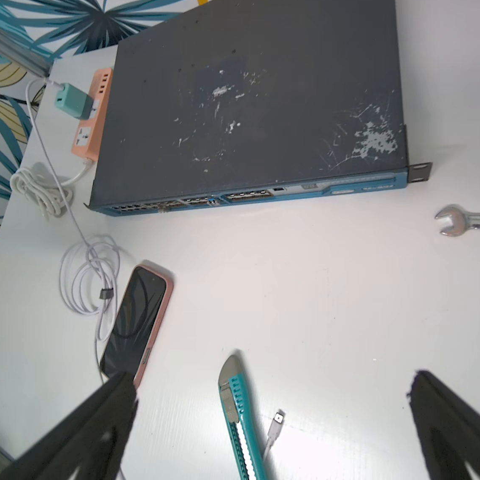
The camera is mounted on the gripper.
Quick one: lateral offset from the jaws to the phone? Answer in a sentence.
That's 18.2 centimetres to the left.
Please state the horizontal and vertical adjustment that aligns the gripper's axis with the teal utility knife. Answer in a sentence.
Adjust 4.3 centimetres to the left and 21.0 centimetres down.
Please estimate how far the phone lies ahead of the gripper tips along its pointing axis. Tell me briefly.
Close to 23.7 centimetres.
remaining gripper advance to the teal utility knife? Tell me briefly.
13.7 centimetres or so.
